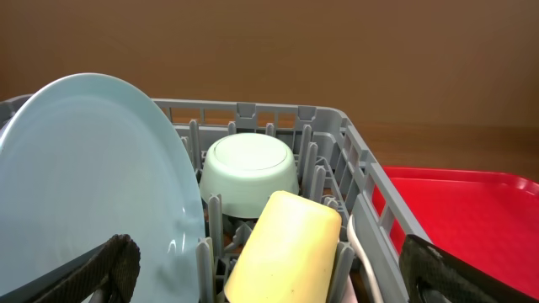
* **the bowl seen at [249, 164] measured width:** 0.10m.
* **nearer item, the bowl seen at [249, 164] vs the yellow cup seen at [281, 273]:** The yellow cup.
